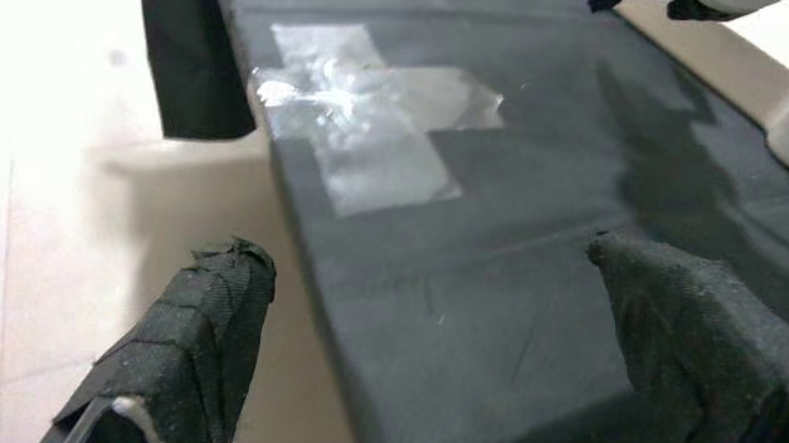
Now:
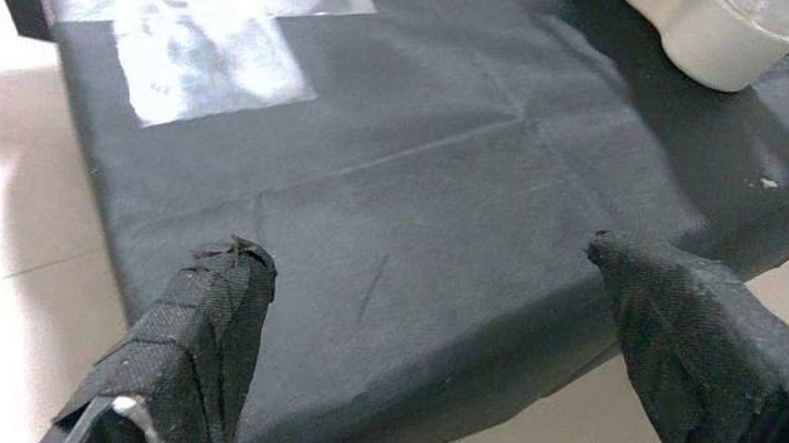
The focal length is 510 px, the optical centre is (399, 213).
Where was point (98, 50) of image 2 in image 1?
[302, 159]
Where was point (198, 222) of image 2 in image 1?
[383, 291]
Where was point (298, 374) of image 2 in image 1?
[467, 418]
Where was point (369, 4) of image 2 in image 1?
[498, 120]
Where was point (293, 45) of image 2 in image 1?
[442, 154]
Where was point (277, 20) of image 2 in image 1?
[428, 134]
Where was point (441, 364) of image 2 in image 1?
[582, 422]
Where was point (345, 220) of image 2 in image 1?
[494, 296]
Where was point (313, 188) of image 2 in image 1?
[467, 268]
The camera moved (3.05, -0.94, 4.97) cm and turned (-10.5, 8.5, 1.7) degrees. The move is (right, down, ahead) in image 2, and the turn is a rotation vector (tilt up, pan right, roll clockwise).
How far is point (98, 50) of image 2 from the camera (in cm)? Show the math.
Same point in image 1: (302, 159)
Lens distortion: small
With the camera's turn undone = (302, 159) rotated by (10.5, -8.5, -1.7) degrees = (212, 61)
Parallax in x = 212 - 98 = 114 px
Pixels from centre = 212 - 399 = -187 px
Depth = (focal length × move right - pixels from centre × move ahead) / parallax = (510 × 3.05 - (-187) × 4.97) / 114 = (1555.5 - (-929.39)) / 114 = 2484.89 / 114 = 21.8 cm
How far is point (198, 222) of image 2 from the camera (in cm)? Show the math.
Same point in image 1: (383, 291)
Lens distortion: small
With the camera's turn undone = (383, 291) rotated by (10.5, -8.5, -1.7) degrees = (308, 199)
Parallax in x = 308 - 198 = 110 px
Pixels from centre = 308 - 399 = -91 px
Depth = (focal length × move right - pixels from centre × move ahead) / parallax = (510 × 3.05 - (-91) × 4.97) / 110 = (1555.5 - (-452.27)) / 110 = 2007.77 / 110 = 18.3 cm
